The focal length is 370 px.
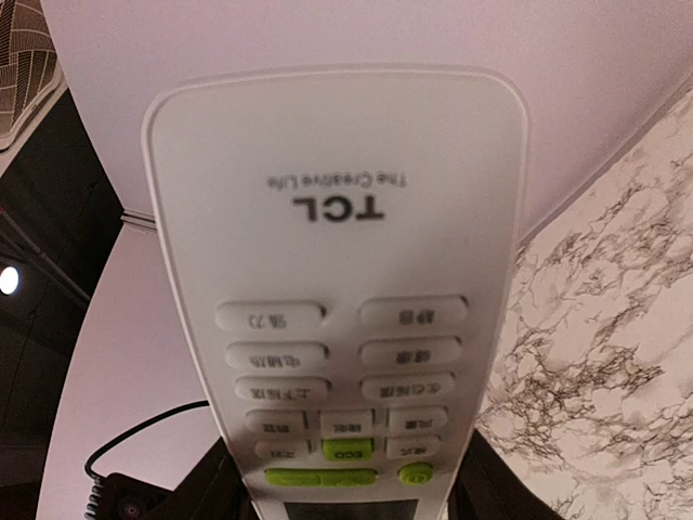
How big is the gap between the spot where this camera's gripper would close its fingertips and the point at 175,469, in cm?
81.2

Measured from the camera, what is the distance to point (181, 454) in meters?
0.705

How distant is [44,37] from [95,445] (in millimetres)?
1979

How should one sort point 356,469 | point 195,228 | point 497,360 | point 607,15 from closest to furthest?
point 195,228
point 356,469
point 607,15
point 497,360

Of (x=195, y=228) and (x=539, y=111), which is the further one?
(x=539, y=111)

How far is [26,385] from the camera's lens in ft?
8.320

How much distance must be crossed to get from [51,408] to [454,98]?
14.757 feet

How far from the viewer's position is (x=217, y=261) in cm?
5.4

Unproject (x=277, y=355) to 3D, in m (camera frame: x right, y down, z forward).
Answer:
(-0.010, 0.017, 0.061)

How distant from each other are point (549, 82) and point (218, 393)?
0.533m

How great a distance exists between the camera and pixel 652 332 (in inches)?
13.25

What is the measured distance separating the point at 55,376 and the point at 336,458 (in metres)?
4.379

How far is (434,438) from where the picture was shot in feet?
0.231

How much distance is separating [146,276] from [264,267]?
940 millimetres

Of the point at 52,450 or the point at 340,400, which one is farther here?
the point at 52,450

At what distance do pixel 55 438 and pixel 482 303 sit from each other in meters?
1.000

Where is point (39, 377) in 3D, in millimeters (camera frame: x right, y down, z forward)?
(-2958, 1189, 2745)

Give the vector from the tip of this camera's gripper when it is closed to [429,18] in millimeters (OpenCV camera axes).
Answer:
(108, -340, 288)

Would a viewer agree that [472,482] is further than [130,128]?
No

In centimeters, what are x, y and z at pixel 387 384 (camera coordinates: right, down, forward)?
(0.9, 2.3, 6.4)

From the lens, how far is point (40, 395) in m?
2.752

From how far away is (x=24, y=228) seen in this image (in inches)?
95.89

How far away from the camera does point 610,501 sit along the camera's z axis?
304 millimetres

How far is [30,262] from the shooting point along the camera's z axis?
78.88 inches

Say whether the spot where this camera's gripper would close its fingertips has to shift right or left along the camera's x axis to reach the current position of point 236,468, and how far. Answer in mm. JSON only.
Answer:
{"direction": "left", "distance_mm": 26}

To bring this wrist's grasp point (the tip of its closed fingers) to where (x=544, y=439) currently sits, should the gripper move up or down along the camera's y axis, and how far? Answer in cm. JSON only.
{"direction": "down", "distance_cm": 23.3}

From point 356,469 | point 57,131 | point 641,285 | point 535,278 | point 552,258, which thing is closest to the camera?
point 356,469
